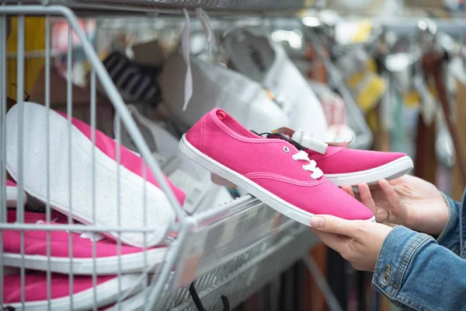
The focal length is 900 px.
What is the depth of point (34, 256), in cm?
94.8
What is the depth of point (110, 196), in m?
0.962
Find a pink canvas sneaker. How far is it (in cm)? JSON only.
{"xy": [268, 169], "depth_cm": 109.1}
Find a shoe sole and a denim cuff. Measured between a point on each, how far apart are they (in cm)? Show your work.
Shoe sole: at (246, 183), depth ≈ 109.1 cm
Denim cuff: at (396, 260), depth ≈ 104.2 cm
Offset in the image plane ≈ 19.4 cm
Depth offset = 109.1 - 104.2 = 4.9 cm
Total distance = √(offset in the image plane² + depth offset²) = √(19.4² + 4.9²) = 20.0 cm
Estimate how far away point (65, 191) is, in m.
0.963
